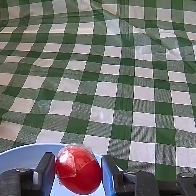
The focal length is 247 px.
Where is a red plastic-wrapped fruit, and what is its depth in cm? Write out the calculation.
Position in the image: (78, 171)
Edges: (69, 145), (87, 194)
Size in the image = sqrt((87 - 69)^2 + (194 - 145)^2) = 52 px
Real size ≈ 2.9 cm
Distance from the camera = focal length * real size / size in the image = 247 * 2.9 / 52 = 13.8 cm
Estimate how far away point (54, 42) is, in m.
0.506
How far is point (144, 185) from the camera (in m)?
0.084
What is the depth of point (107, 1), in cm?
50.6
